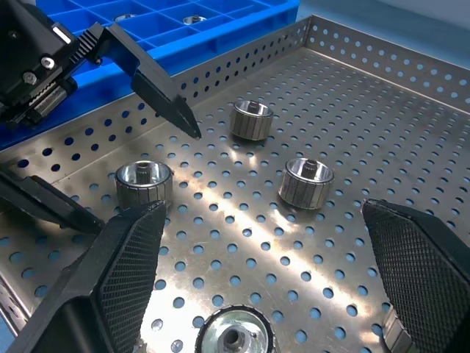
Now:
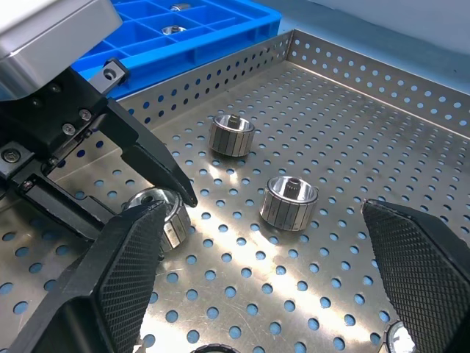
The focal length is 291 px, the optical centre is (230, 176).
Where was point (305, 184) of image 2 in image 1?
[321, 165]
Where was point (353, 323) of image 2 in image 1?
[366, 293]
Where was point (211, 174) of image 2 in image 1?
[231, 157]
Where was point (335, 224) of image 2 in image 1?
[350, 204]
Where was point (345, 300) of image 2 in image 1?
[358, 273]
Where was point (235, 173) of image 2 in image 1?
[254, 156]
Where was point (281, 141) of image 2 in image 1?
[299, 126]
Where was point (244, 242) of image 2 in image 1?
[263, 219]
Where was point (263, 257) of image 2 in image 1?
[281, 232]
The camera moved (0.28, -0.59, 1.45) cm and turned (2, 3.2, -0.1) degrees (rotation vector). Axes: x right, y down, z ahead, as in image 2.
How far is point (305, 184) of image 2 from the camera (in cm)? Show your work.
Same point in image 1: (321, 165)
Lens distortion: small
Without the rotation = (321, 165) rotated by (-2, -3.2, 0.1) degrees = (303, 175)
Parallax in y = 175 - 184 = -9 px, too small to triangulate
Depth by eye ~ 20.9 cm
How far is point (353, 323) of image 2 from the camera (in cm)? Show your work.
Same point in image 1: (366, 293)
Lens distortion: small
Without the rotation = (366, 293) rotated by (-2, -3.2, 0.1) degrees = (348, 302)
Parallax in y = 302 - 323 = -21 px
Pixels from centre = 302 - 176 = 126 px
Depth = (focal length * move down - pixels from centre * move ahead) / parallax = (291 * (-0.59) - 126 * 1.45) / (-21) = (-171.69 - 182.7) / (-21) = -354.39 / (-21) = 16.9 cm
